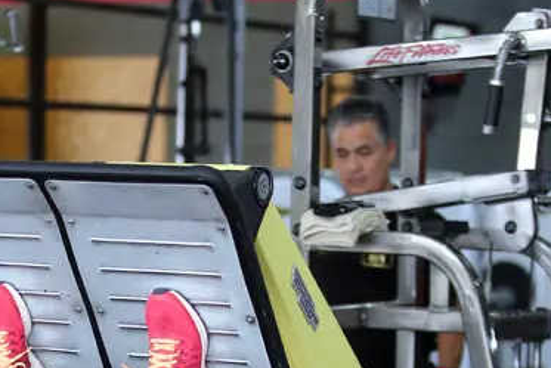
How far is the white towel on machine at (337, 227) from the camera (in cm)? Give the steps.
Opposite edges: (299, 229), (387, 226)
Actual span ≈ 16.9 cm
Apparent span = √((387 - 299)² + (229 - 226)²) = 88 px
Focal length ≈ 1710 px
Depth = focal length × actual span / apparent span = 1710 × 16.9 / 88 = 328.4 cm
